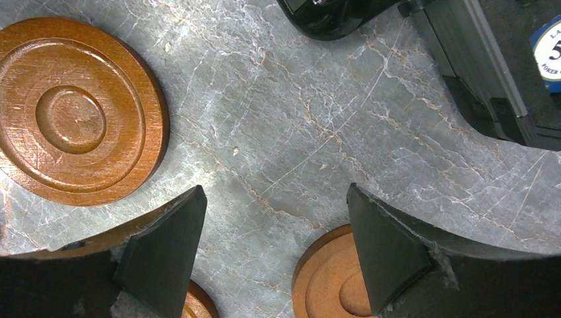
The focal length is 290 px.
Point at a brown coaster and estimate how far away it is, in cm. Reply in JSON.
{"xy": [85, 120], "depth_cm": 17.0}
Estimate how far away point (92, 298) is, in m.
0.060
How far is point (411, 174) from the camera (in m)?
0.190
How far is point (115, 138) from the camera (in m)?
0.170
